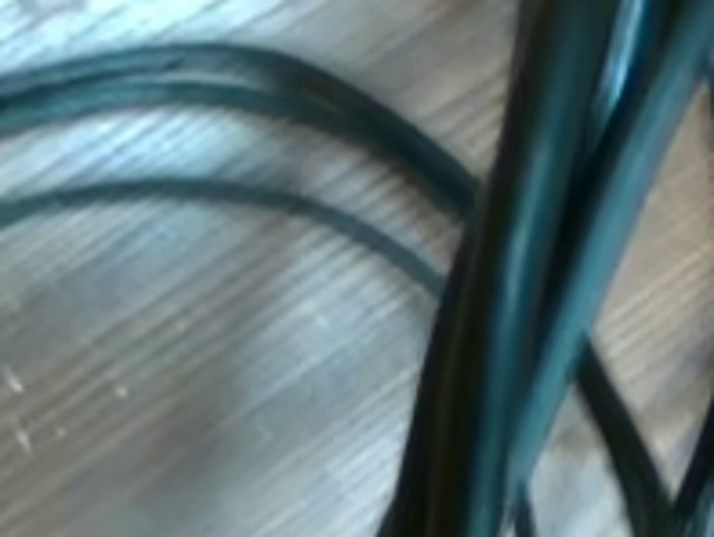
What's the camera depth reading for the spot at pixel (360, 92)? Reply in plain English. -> The photo places the spot at pixel (360, 92) at a depth of 241 millimetres.
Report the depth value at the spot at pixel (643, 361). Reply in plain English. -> From the lens, the spot at pixel (643, 361) is about 256 millimetres away.
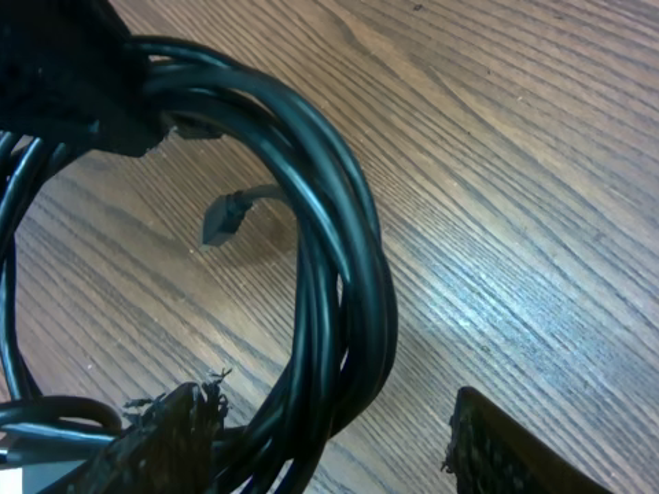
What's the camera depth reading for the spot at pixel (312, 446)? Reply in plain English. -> The photo places the spot at pixel (312, 446) at a depth of 104 millimetres.
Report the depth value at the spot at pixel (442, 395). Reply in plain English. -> From the lens, the spot at pixel (442, 395) is about 199 millimetres away.
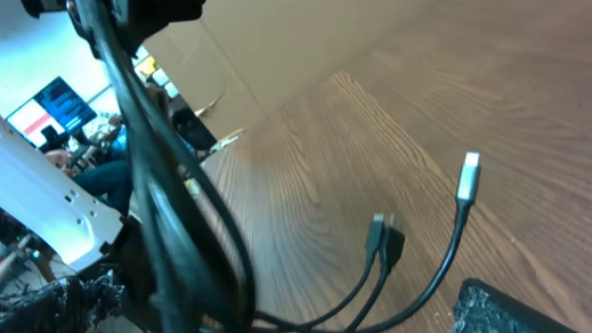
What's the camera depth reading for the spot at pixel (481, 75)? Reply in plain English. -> The photo places the spot at pixel (481, 75) at a depth of 562 millimetres.
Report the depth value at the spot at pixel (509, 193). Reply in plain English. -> From the lens, the spot at pixel (509, 193) is about 381 millimetres away.
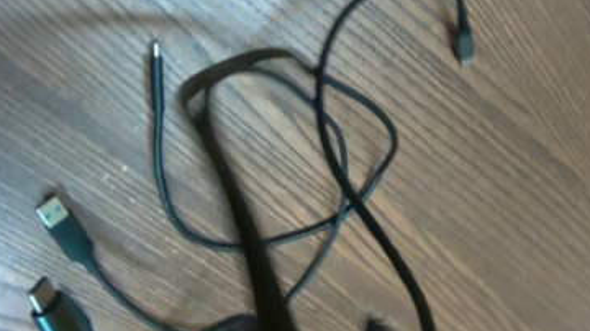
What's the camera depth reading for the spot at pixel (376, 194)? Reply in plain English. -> The photo places the spot at pixel (376, 194) at a depth of 364 millimetres.
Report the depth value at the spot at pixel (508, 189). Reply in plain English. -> From the lens, the spot at pixel (508, 189) is about 409 millimetres away.
